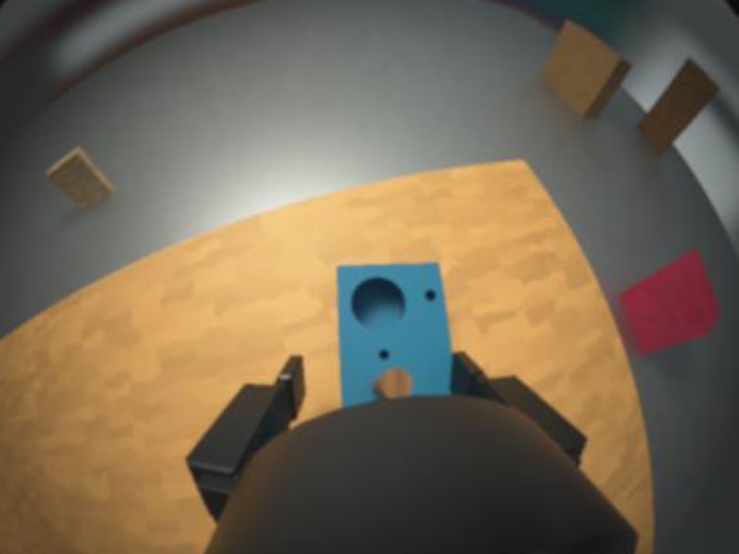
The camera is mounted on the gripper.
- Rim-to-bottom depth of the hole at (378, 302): 21 mm
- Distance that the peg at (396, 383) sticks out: 58 mm
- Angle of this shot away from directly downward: 23°
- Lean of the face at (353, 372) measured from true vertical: 90°
